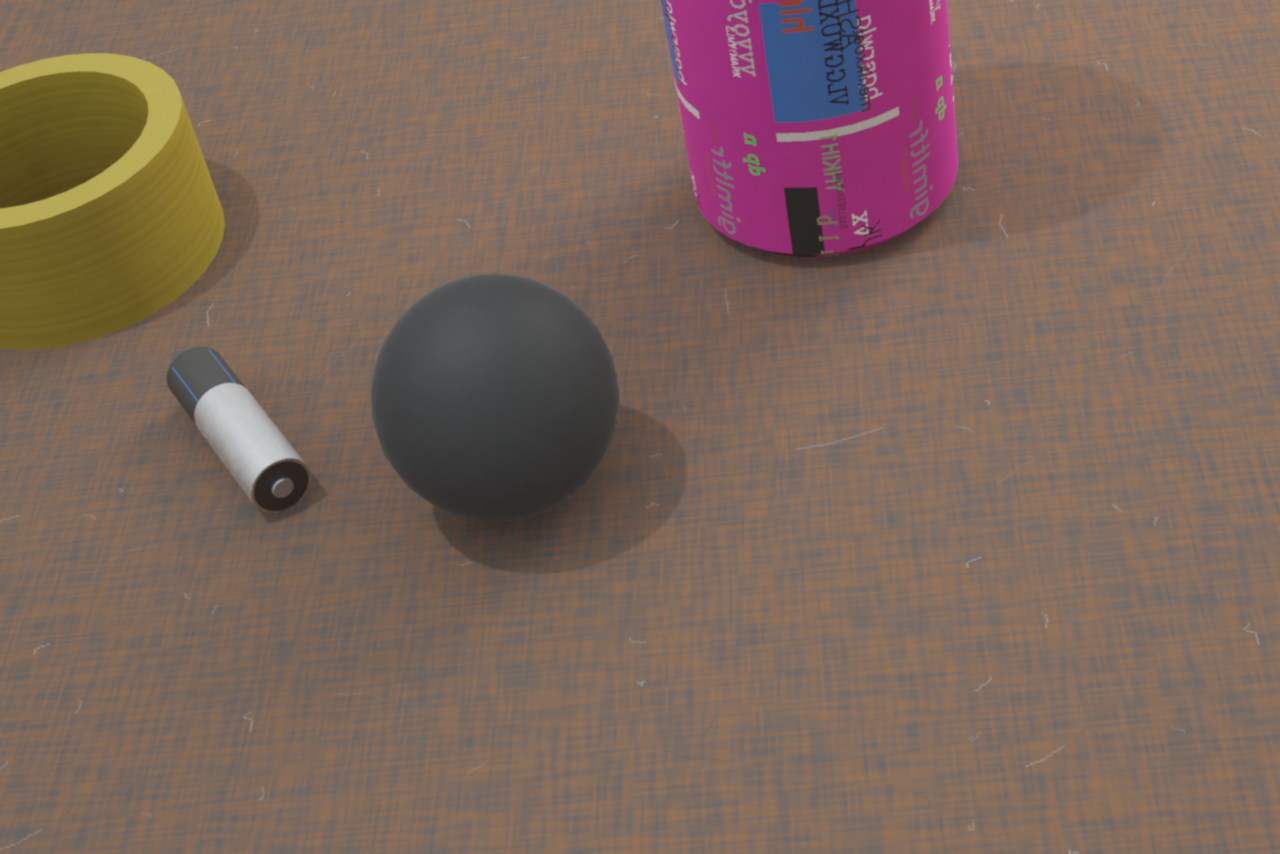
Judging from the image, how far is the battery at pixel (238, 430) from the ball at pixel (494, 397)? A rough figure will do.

Roughly 101 mm

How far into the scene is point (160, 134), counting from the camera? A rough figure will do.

Roughly 657 mm

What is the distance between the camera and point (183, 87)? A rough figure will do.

Roughly 770 mm

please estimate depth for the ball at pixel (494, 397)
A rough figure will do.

Roughly 526 mm

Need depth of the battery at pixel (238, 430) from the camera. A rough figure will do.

Roughly 591 mm

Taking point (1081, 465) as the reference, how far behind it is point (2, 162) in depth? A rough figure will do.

Roughly 154 mm

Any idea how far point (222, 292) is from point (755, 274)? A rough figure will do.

Roughly 174 mm

